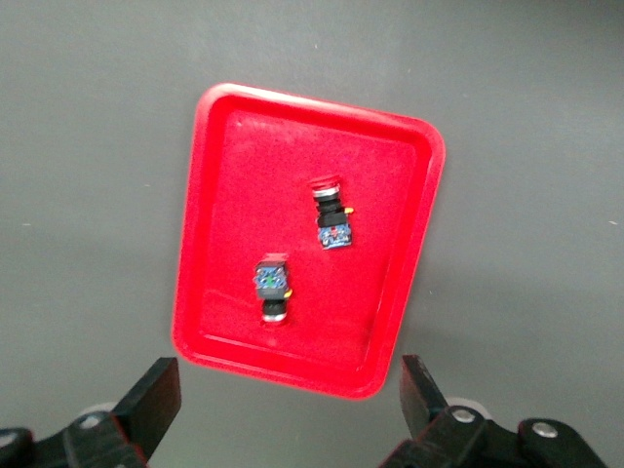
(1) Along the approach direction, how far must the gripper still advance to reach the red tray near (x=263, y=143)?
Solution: Approx. 11.0 in.
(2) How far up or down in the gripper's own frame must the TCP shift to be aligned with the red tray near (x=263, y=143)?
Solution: Up 5.7 in.
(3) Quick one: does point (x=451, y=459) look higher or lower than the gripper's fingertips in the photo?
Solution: Lower.
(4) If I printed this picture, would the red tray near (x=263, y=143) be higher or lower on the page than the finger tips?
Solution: Higher.
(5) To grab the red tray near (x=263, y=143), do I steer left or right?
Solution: Left.
